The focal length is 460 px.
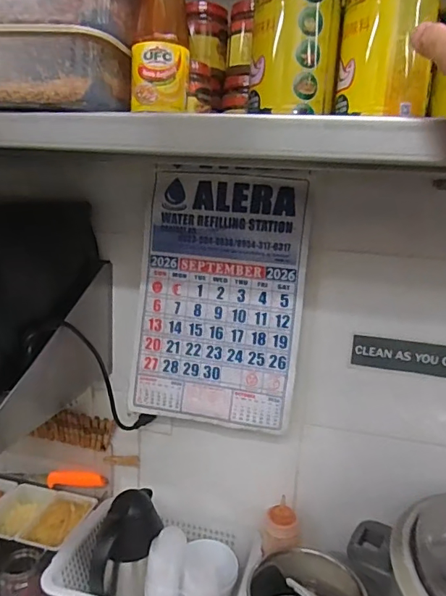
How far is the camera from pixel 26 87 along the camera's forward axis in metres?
0.46

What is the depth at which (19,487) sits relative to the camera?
93.4 centimetres

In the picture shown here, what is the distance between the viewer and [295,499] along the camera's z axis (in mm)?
822

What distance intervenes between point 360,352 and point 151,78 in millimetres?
512

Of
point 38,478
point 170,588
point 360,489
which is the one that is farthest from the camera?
point 38,478

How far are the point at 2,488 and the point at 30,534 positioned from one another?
0.16m

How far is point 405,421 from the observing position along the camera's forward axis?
0.93m

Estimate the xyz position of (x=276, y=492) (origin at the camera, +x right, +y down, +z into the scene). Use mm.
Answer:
(97, 350, 826)

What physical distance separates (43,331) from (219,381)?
11.29 inches

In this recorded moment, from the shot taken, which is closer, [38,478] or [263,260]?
[263,260]

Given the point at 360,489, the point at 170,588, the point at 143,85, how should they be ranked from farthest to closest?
the point at 360,489 > the point at 170,588 > the point at 143,85

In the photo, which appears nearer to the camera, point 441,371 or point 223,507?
point 441,371

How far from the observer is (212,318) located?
2.505 feet

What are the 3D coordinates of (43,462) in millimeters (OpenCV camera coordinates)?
(-359, 328, 918)

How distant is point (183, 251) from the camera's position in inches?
30.40

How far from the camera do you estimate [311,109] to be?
1.667 feet

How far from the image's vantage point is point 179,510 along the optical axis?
0.87 metres

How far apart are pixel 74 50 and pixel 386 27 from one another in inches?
12.75

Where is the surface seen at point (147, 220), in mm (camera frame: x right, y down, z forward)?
(-129, -132, 784)

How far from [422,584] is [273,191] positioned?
553 millimetres

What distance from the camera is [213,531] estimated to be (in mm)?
854

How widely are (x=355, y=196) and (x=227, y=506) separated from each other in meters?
0.60

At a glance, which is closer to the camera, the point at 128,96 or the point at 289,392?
the point at 128,96
